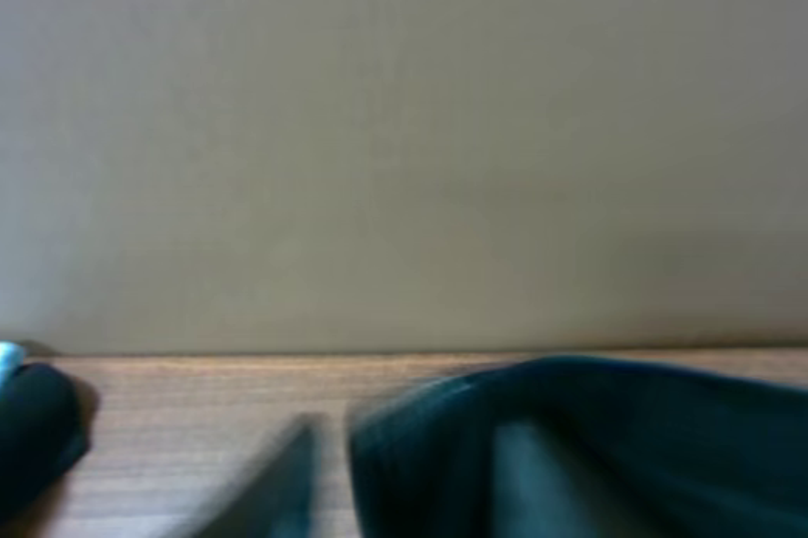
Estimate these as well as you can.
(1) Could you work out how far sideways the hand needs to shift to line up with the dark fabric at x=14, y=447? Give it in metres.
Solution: left: 0.231 m
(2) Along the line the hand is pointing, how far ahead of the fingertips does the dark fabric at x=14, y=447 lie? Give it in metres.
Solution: 0.136 m
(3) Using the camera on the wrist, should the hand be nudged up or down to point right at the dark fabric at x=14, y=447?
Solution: down
